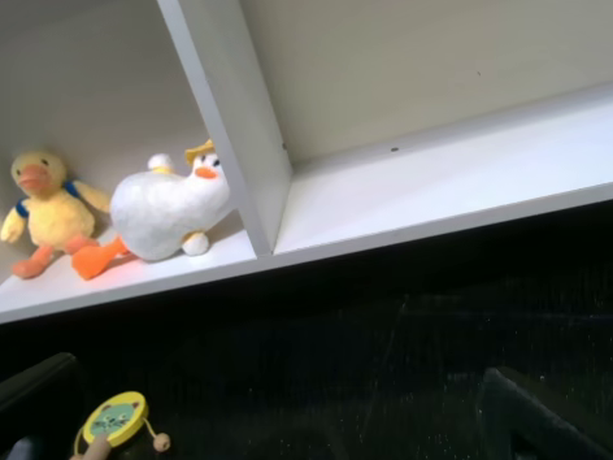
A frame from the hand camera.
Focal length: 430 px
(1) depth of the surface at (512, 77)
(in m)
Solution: 0.459 m
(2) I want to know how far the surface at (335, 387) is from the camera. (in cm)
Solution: 31.0 cm
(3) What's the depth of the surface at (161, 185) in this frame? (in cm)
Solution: 37.5 cm
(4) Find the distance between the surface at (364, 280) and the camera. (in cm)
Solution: 40.1 cm
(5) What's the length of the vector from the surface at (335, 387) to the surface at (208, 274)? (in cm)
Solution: 13.7 cm
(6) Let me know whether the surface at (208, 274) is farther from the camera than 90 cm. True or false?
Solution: False
